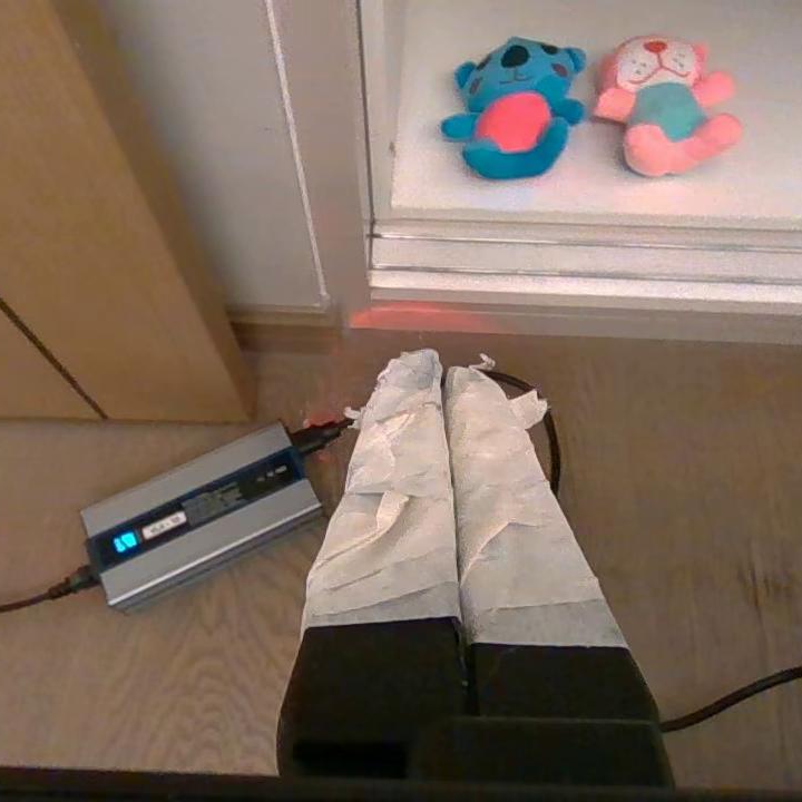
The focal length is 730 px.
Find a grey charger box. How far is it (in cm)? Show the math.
Position in the image: (188, 521)
Edge pixels: (93, 565), (303, 470)
Size in the image = sqrt((303 - 93)**2 + (565 - 470)**2) = 230 px
Real size ~ 22.1 cm
Distance from the camera = focal length * real size / size in the image = 730 * 22.1 / 230 = 70.1 cm
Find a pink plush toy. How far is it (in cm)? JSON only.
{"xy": [658, 85], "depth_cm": 78.8}
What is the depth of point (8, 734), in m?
0.690
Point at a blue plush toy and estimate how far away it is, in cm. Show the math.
Position in the image: (520, 115)
Edge pixels: (464, 100), (578, 121)
Size in the image = sqrt((578 - 464)**2 + (121 - 100)**2) = 116 px
Real size ~ 13.3 cm
Distance from the camera = focal length * real size / size in the image = 730 * 13.3 / 116 = 83.7 cm
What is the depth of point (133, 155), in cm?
44.7
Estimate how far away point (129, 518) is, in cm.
71.6
